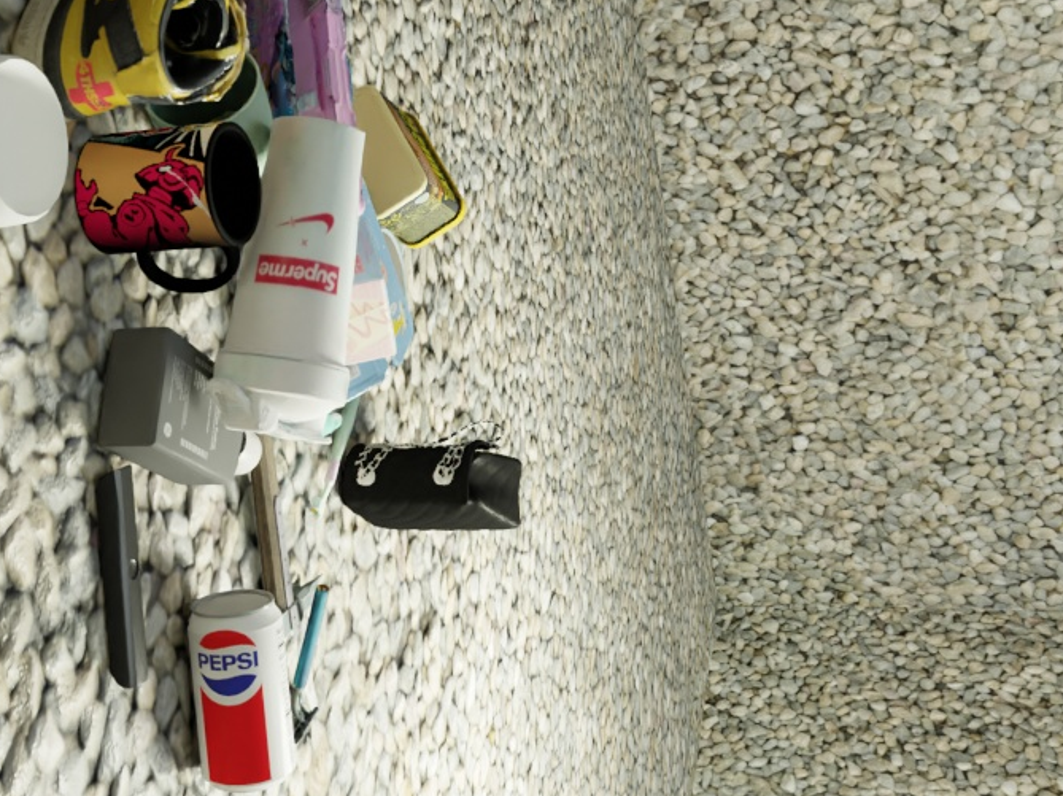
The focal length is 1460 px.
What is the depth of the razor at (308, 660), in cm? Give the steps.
Edges: (318, 584), (299, 741)
Real span parallel to the image plane ≈ 13.2 cm
Span in pixels = √((318 - 299)² + (741 - 584)²) = 158 px
Distance = focal length × real span / span in pixels = 1460 × 13.2 / 158 = 122.0 cm
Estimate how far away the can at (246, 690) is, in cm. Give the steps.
Edges: (233, 590), (247, 789)
Real span parallel to the image plane ≈ 14.6 cm
Span in pixels = √((247 - 233)² + (789 - 590)²) = 199 px
Distance = focal length × real span / span in pixels = 1460 × 14.6 / 199 = 107.1 cm
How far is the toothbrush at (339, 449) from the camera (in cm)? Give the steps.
Edges: (355, 398), (316, 510)
Real span parallel to the image plane ≈ 10.9 cm
Span in pixels = √((355 - 316)² + (510 - 398)²) = 119 px
Distance = focal length × real span / span in pixels = 1460 × 10.9 / 119 = 133.7 cm
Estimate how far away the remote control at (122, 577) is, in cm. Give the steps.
Edges: (111, 469), (129, 689)
Real span parallel to the image plane ≈ 14.7 cm
Span in pixels = √((129 - 111)² + (689 - 469)²) = 221 px
Distance = focal length × real span / span in pixels = 1460 × 14.7 / 221 = 97.1 cm
